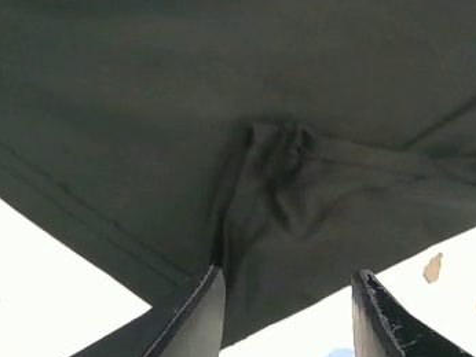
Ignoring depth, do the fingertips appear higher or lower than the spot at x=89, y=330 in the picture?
Higher.
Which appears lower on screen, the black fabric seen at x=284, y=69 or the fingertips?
The fingertips.
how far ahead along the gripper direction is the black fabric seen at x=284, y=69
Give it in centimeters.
Around 10 cm.
